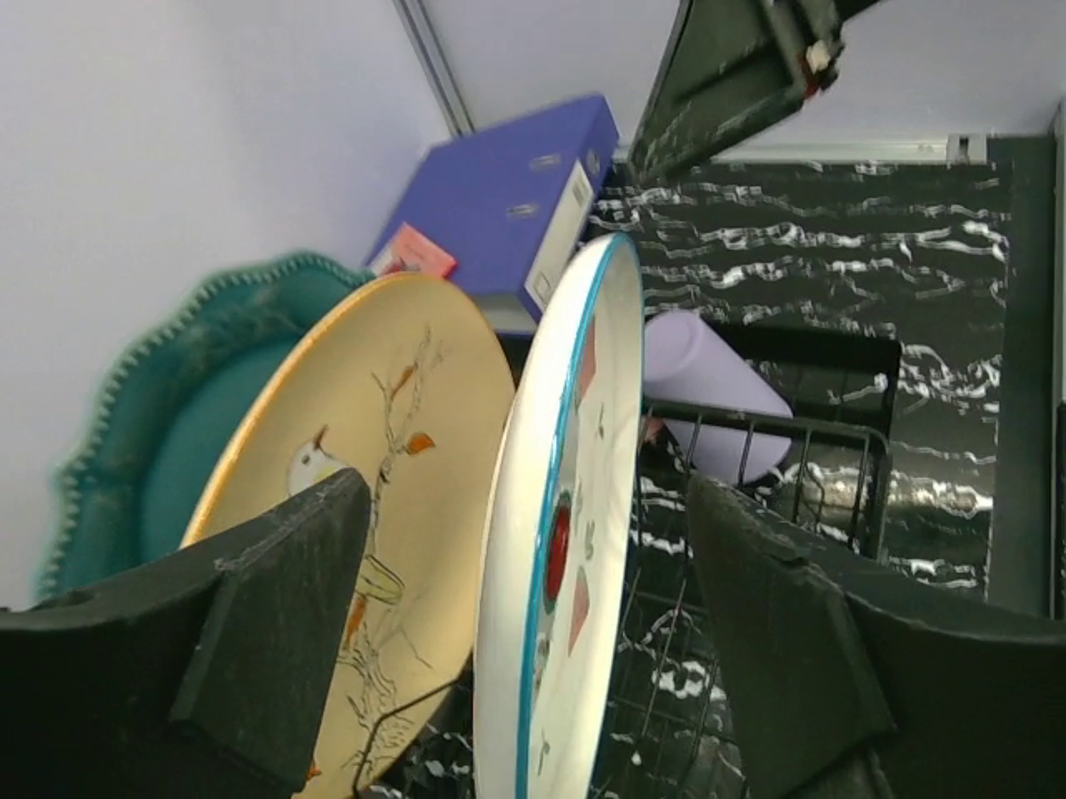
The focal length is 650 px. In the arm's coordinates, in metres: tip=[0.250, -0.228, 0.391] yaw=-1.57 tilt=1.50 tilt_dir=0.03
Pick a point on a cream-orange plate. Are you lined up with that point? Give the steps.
Cream-orange plate: at (368, 451)
Where the gripper would land if lowered vertically: (527, 489)
Gap right in the image ~ -0.084 m
Gap up in the image ~ 0.060 m
Image right, in the arm's axes = (cos(yaw), sin(yaw)) = (cos(-1.57), sin(-1.57)) = (0.001, -1.000)
Image up, in the arm's axes = (-sin(yaw), cos(yaw)) = (1.000, 0.001)
Move = gap right * image right + gap up * image up = -0.084 * (0.001, -1.000) + 0.060 * (1.000, 0.001) = (0.060, 0.084) m
Target = tip + move = (0.250, -0.228) + (0.060, 0.084) = (0.310, -0.144) m
Length of the move = sqrt(0.060**2 + 0.084**2) = 0.103 m
Lined up (within 0.02 m)? 0.103 >= 0.02, so no
